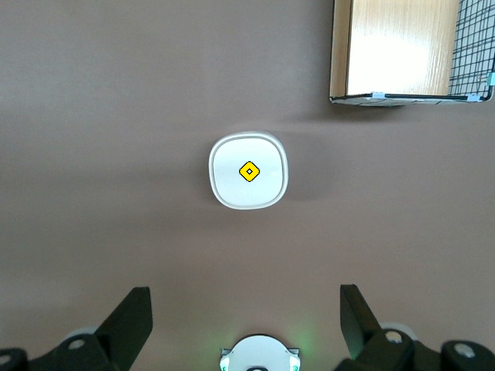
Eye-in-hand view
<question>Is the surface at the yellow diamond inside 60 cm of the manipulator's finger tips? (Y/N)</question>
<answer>Y</answer>
